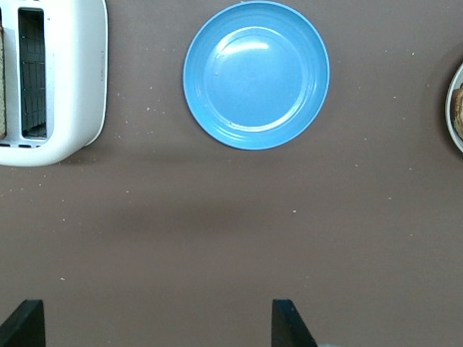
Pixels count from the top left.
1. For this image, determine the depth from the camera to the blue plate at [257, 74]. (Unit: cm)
53.6 centimetres.
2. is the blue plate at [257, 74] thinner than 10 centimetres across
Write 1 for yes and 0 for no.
0
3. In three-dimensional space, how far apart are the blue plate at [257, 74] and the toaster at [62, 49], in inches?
10.7 inches.
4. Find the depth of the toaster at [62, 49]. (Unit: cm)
37.9 centimetres.
